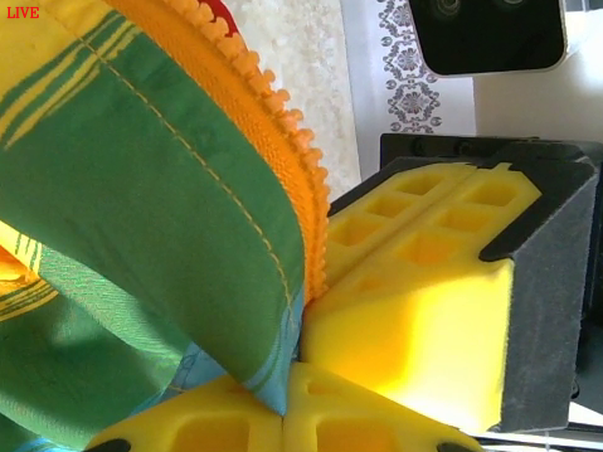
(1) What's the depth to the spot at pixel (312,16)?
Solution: From the viewpoint of this photo, the spot at pixel (312,16) is 528 mm away.
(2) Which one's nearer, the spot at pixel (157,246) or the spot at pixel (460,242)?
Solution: Out of the spot at pixel (157,246) and the spot at pixel (460,242), closest to the camera is the spot at pixel (157,246).
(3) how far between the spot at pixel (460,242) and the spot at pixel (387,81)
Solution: The segment joining the spot at pixel (460,242) and the spot at pixel (387,81) has a length of 636 mm.
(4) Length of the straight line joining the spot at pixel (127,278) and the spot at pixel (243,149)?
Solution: From the spot at pixel (127,278) to the spot at pixel (243,149) it is 26 mm.
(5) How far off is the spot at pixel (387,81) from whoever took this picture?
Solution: The camera sees the spot at pixel (387,81) at a depth of 694 mm.
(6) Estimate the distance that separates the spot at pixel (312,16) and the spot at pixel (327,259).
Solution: The direct distance between the spot at pixel (312,16) and the spot at pixel (327,259) works out to 481 mm.
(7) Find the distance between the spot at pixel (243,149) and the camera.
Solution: In this image, the depth of the spot at pixel (243,149) is roughly 72 mm.
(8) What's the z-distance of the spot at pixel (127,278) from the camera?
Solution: From the viewpoint of this photo, the spot at pixel (127,278) is 72 mm away.
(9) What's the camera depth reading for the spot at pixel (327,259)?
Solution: The camera sees the spot at pixel (327,259) at a depth of 106 mm.
